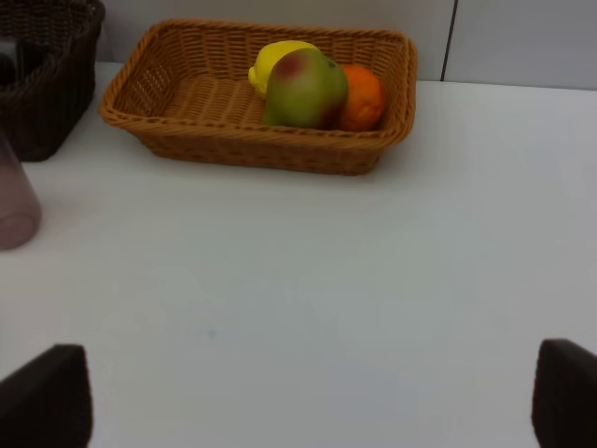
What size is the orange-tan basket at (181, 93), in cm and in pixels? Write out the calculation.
Physical size: about 30.0 cm
Opposite edges: (108, 88), (414, 105)
Size in pixels = sqrt((414 - 108)^2 + (105 - 88)^2) = 306 px
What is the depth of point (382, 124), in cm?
58.0
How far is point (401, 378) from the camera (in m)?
0.421
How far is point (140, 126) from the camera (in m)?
0.532
